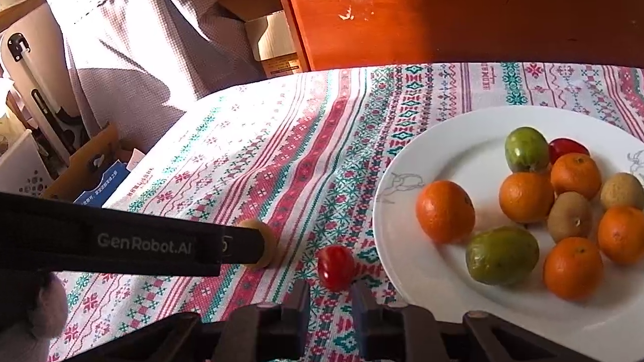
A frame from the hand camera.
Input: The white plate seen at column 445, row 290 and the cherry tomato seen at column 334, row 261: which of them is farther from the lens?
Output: the cherry tomato
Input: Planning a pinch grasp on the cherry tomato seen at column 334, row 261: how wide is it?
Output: around 2.0 centimeters
